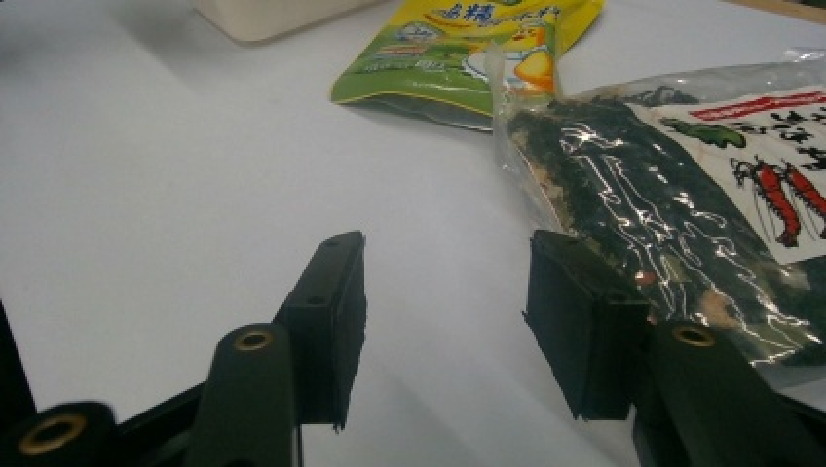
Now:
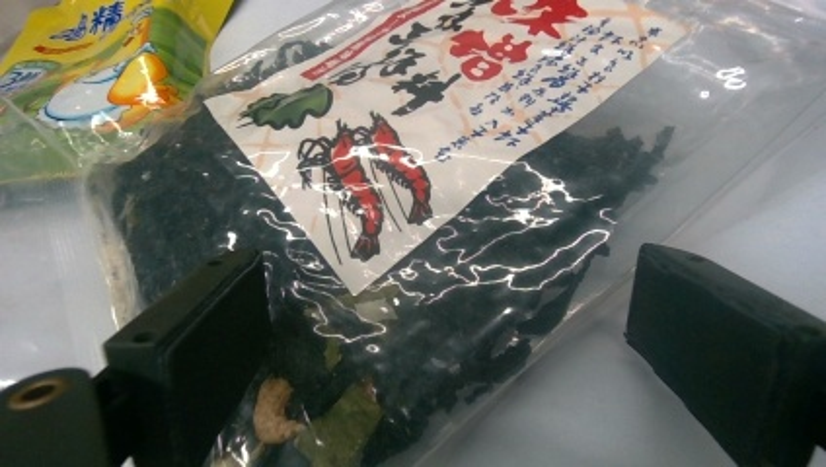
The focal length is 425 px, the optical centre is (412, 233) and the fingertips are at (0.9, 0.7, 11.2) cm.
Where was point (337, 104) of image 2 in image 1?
[751, 144]
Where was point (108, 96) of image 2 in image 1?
[514, 70]
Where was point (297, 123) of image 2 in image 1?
[721, 145]
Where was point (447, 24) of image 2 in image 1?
[823, 121]
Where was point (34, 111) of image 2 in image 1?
[456, 61]
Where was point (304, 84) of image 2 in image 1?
[699, 121]
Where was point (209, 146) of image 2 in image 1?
[639, 135]
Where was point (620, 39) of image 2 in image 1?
out of view
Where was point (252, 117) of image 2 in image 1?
[674, 128]
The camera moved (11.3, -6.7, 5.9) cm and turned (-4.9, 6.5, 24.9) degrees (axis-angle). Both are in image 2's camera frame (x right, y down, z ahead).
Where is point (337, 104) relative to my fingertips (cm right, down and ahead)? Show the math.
In image 1: (751, 144)
Lens distortion: small
Corrected for the turn = (751, 144) rotated by (4.9, -6.5, -24.9) degrees = (618, -6)
Disparity in x = 618 - 337 = 281 px
Pixels from centre = 618 - 412 = 206 px
Depth = (focal length * move right - pixels from centre * move ahead) / disparity = (425 * 11.3 - 206 * 5.9) / 281 = (4802.5 - 1215.4) / 281 = 3587.1 / 281 = 12.8 cm
Right of the camera = (x - centre x) * depth / focal length = (337 - 412) * 12.8 / 425 = -2.3 cm
Down from the camera = (y - centre y) * depth / focal length = (104 - 233) * 12.8 / 425 = -3.9 cm
From the fingertips = (right, down, depth) - fingertips = (-2.3, -3.9, 12.8) - (0.9, 0.7, 11.2) = (-3.2, -4.6, 1.6) cm
Between the fingers? no
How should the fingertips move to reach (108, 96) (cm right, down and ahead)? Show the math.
In image 1: (514, 70)
Lens distortion: small
Corrected for the turn = (514, 70) rotated by (4.9, -6.5, -24.9) degrees = (381, 11)
Disparity in x = 381 - 108 = 273 px
Pixels from centre = 381 - 412 = -31 px
Depth = (focal length * move right - pixels from centre * move ahead) / disparity = (425 * 11.3 - (-31) * 5.9) / 273 = (4802.5 - (-182.9)) / 273 = 4985.4 / 273 = 18.3 cm
Right of the camera: about -13.3 cm
Down from the camera: about -5.9 cm
From the fingertips = (right, down, depth) - fingertips = (-13.3, -5.9, 18.3) - (0.9, 0.7, 11.2) = (-14.2, -6.6, 7.1) cm
Between the fingers? no
